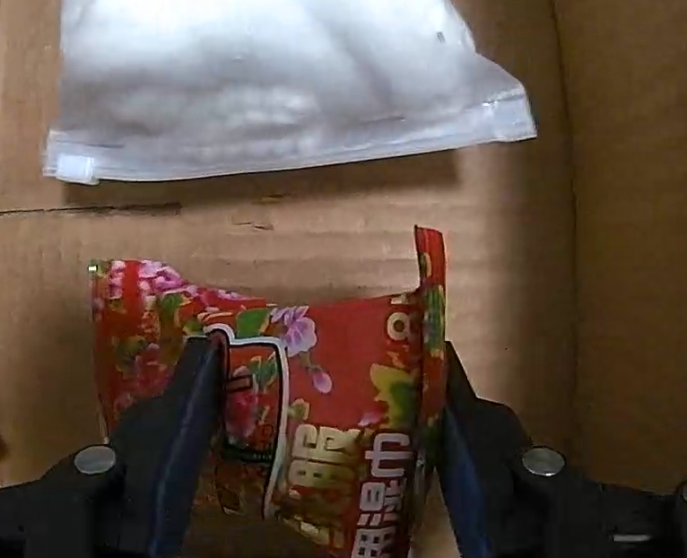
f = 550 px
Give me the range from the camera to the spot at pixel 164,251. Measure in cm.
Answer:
16 cm
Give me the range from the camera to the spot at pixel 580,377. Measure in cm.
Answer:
15 cm
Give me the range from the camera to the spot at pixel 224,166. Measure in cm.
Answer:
13 cm
